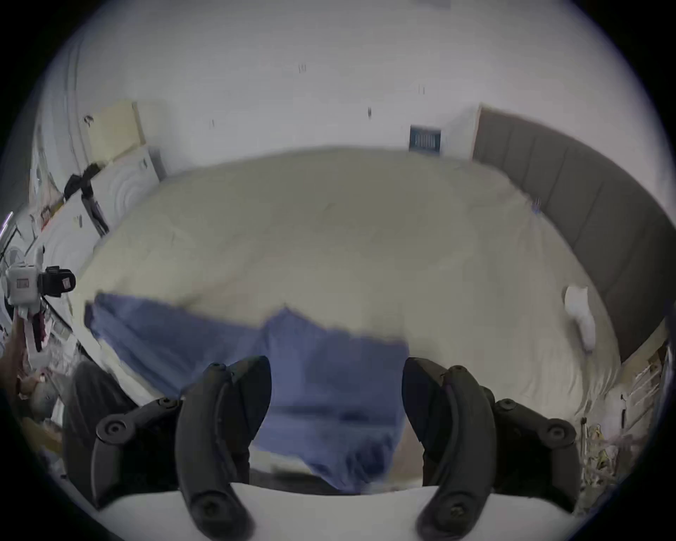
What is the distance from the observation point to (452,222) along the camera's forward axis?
37.2cm

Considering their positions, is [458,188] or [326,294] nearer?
[326,294]

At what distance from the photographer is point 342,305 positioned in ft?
0.869

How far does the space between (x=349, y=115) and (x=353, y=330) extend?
1.085 m

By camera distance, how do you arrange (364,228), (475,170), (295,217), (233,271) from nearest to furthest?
(233,271) → (364,228) → (295,217) → (475,170)

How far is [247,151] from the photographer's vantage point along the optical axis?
3.365 feet

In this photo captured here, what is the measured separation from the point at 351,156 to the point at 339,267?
65.1cm

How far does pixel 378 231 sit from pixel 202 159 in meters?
1.425

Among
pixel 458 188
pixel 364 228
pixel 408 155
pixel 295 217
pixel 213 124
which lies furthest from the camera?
pixel 213 124

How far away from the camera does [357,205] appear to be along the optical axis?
43.3 centimetres

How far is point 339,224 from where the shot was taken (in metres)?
0.385

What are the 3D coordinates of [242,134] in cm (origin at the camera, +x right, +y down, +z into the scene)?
(-58.5, -83.3, 94.6)

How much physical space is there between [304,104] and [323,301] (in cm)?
109.4

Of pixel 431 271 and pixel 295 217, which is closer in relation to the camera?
pixel 431 271

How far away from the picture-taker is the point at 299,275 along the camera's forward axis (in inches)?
11.94

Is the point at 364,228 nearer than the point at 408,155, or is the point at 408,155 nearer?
the point at 364,228

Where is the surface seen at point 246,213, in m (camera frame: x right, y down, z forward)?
(-0.226, -0.140, 0.447)

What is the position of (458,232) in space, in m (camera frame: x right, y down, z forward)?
(0.241, -0.077, 0.351)

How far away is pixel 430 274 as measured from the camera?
29.2cm

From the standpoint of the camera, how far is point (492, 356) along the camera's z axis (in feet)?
0.646

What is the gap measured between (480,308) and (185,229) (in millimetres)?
679

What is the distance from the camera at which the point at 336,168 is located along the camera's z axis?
2.082ft

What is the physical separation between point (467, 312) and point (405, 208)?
0.264 m
